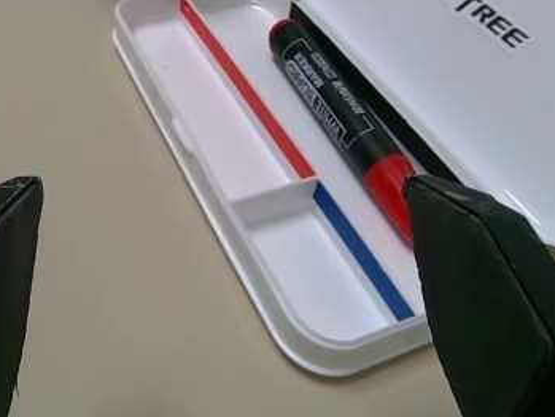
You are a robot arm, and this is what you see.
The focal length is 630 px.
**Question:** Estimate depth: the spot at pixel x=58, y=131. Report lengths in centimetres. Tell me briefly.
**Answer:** I'd estimate 23.9cm.

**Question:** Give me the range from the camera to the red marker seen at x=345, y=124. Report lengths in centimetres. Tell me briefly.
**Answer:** Estimated at 24.6cm.

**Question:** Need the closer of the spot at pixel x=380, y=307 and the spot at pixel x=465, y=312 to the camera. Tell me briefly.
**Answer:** The spot at pixel x=465, y=312, I think.

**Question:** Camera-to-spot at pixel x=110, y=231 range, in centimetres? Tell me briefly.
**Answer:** About 21.2cm from the camera.

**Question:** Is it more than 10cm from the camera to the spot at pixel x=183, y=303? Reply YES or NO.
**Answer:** YES

